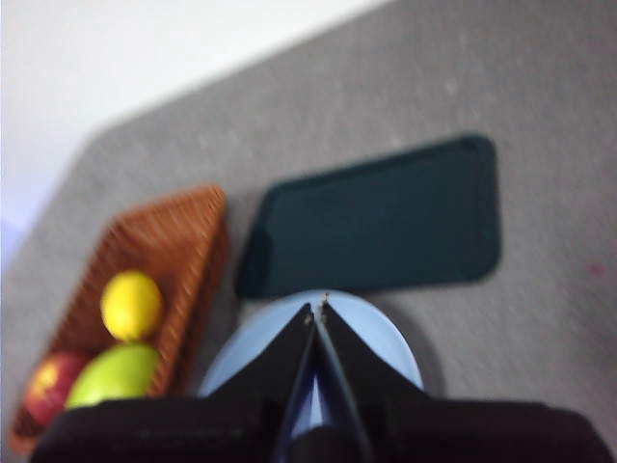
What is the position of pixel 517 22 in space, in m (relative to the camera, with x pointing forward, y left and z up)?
(0.492, -0.227, 0.234)

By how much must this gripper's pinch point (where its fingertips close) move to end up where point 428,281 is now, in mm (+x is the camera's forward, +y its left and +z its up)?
(238, -92, -13)

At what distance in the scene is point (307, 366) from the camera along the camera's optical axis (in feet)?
0.327

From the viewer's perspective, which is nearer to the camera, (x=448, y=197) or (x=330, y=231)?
(x=448, y=197)

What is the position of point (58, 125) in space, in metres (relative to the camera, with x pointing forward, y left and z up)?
(1.035, 0.611, 0.247)

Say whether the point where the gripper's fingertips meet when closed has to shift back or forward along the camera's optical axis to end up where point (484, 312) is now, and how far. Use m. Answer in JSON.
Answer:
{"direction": "forward", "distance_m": 0.208}

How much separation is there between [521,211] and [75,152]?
1088 mm

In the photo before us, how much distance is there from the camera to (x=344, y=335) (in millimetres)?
107

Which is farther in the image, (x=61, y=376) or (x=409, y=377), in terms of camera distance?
(x=61, y=376)

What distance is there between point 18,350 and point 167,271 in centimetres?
29.0

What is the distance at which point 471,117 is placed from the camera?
0.444 m

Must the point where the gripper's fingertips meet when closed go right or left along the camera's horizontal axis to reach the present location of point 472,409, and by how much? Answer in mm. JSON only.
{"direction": "right", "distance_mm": 19}

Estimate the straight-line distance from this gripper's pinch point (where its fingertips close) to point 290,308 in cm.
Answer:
28.4

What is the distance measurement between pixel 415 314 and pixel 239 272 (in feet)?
0.674

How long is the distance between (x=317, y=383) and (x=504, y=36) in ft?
1.635

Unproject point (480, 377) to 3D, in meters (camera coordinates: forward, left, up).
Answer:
(0.306, -0.115, -0.104)

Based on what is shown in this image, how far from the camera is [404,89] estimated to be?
1.720 feet

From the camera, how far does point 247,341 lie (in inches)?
15.93

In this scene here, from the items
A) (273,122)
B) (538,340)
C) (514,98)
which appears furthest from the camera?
(273,122)

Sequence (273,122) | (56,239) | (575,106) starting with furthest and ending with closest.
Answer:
(56,239)
(273,122)
(575,106)

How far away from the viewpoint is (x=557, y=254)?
0.328 m

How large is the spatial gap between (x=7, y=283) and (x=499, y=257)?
2.743 ft

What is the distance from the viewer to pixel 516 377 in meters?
0.295

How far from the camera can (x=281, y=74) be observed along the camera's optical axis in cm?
70.7

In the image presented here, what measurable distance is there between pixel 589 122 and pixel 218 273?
0.386m

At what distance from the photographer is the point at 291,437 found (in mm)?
82
